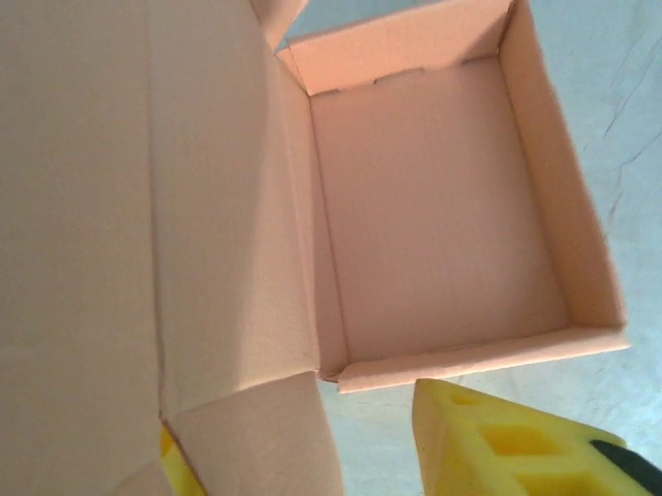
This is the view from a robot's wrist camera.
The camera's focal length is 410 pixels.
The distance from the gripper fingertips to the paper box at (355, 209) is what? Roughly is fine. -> ~0.12 metres
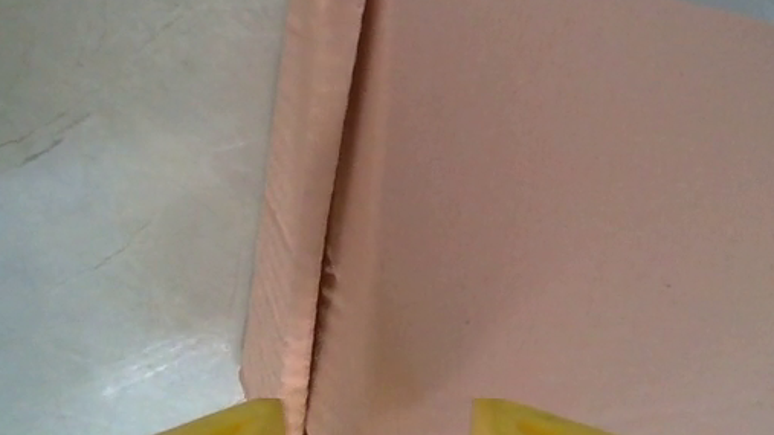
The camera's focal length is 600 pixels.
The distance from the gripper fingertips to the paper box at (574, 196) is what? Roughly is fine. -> ~0.05 metres
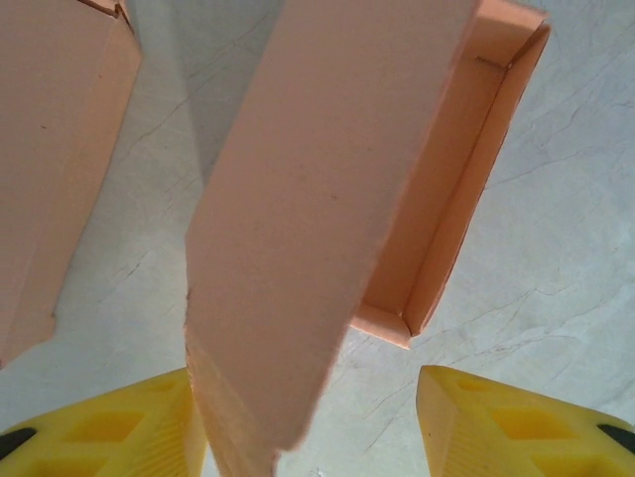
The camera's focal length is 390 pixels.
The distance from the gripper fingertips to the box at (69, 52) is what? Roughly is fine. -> ~0.15 metres
